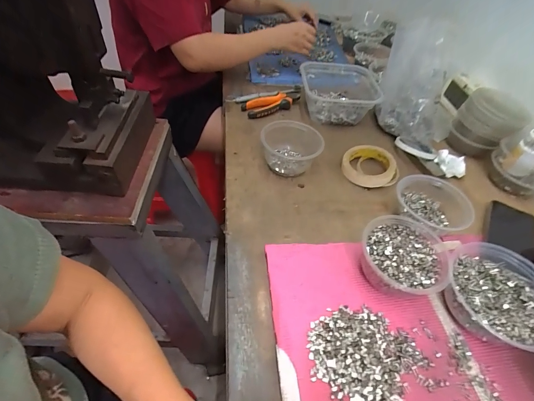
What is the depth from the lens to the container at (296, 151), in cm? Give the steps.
Edge pixels: (261, 144), (324, 144)
Real span parallel to the image plane ~ 12.1 cm
Span in pixels = 324 - 261 = 63 px
Focal length ~ 290 px
Distance from the camera = focal length * real span / span in pixels = 290 * 12.1 / 63 = 55.7 cm
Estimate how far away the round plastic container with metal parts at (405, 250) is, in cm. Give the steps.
Edge pixels: (361, 257), (449, 257)
Real span parallel to the image plane ~ 12.4 cm
Span in pixels = 449 - 361 = 88 px
Distance from the camera = focal length * real span / span in pixels = 290 * 12.4 / 88 = 40.9 cm
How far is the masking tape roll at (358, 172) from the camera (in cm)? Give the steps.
Edge pixels: (340, 167), (397, 167)
Real span parallel to the image plane ~ 11.1 cm
Span in pixels = 397 - 340 = 57 px
Distance from the camera = focal length * real span / span in pixels = 290 * 11.1 / 57 = 56.5 cm
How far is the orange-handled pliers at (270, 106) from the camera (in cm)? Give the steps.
Edge pixels: (241, 110), (300, 95)
Real span parallel to the image plane ~ 14.4 cm
Span in pixels = sqrt((300 - 241)**2 + (110 - 95)**2) = 61 px
Distance from the camera = focal length * real span / span in pixels = 290 * 14.4 / 61 = 68.5 cm
